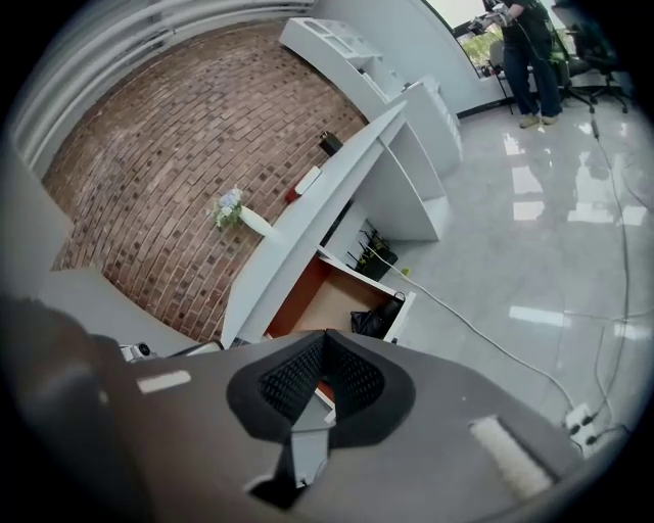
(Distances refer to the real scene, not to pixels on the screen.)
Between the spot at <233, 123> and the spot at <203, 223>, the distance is 64.8 cm.
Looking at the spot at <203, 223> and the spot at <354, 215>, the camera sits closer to the spot at <203, 223>.
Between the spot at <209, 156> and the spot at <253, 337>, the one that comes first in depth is the spot at <253, 337>.
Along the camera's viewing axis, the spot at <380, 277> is 101.8 cm out.
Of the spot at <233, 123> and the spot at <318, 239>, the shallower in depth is the spot at <318, 239>.
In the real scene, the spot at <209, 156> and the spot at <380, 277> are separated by 129.5 cm, point to point.
